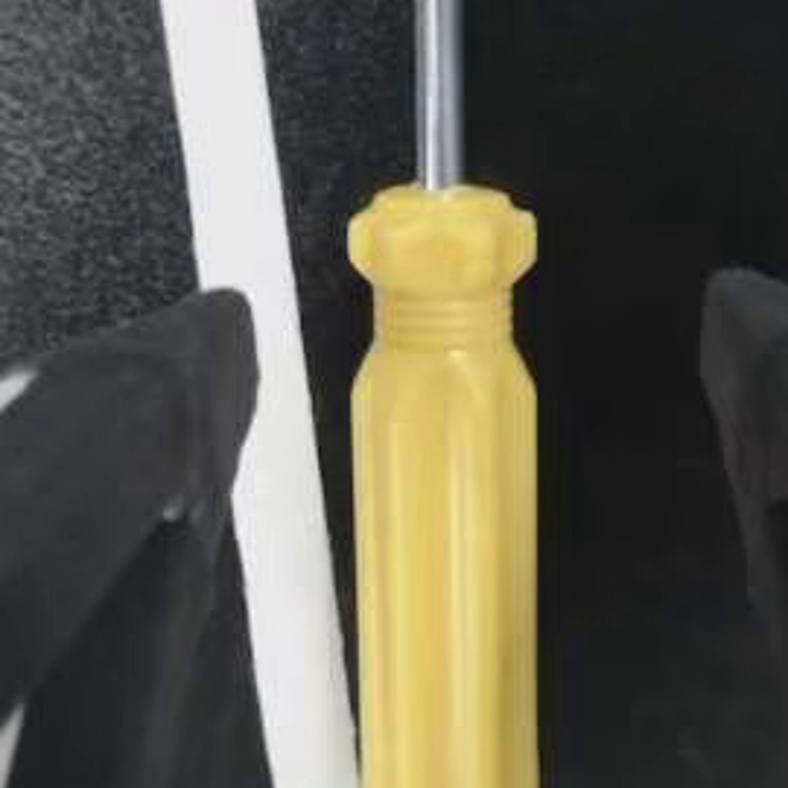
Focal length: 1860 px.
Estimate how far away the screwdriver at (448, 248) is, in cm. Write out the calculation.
Physical size ≈ 1.8 cm
Edges: (351, 249), (535, 248)
Apparent size = √((535 − 351)² + (249 − 248)²) = 184 px
Depth = focal length × physical size ÷ apparent size = 1860 × 1.8 ÷ 184 = 18.2 cm
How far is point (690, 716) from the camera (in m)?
0.194
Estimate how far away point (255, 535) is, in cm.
19.0
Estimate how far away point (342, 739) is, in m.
0.195
